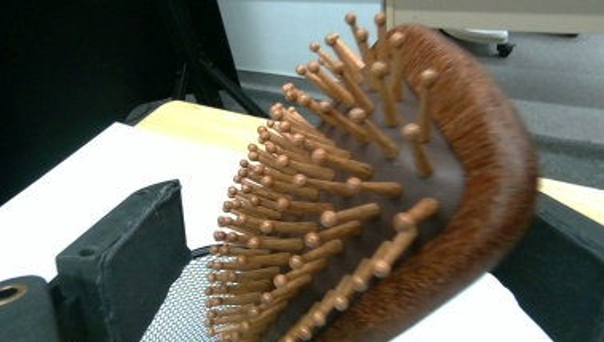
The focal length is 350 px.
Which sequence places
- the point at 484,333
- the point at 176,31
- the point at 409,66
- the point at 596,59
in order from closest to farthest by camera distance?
the point at 409,66
the point at 484,333
the point at 176,31
the point at 596,59

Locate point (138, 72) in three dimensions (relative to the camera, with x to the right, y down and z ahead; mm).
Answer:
(-672, -403, 1415)

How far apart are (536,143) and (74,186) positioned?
136.2 centimetres

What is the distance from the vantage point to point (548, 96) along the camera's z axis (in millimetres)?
1375

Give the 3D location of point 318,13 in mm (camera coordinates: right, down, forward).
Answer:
(65, -608, 1344)

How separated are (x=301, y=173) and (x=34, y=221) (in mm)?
426

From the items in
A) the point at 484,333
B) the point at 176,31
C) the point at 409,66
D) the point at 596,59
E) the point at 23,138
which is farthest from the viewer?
the point at 596,59

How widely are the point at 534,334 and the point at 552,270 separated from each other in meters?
0.191

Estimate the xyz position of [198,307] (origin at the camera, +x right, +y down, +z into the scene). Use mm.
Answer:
(-52, 69, 173)

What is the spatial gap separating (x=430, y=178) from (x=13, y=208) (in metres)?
0.490

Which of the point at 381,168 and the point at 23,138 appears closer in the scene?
the point at 381,168

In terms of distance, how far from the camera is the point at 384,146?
6.4cm

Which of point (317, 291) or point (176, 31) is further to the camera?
point (176, 31)

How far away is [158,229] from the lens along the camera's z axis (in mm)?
82

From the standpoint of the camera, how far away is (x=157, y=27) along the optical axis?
4.578 feet

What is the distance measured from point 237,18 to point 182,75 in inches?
14.84

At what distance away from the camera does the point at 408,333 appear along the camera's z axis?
230 millimetres

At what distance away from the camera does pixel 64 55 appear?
1.169 metres

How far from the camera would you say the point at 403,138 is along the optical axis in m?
0.073

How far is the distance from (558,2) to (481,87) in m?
1.268

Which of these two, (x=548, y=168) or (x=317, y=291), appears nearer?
(x=317, y=291)

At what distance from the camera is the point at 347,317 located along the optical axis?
0.241 feet

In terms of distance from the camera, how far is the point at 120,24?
1.284 m
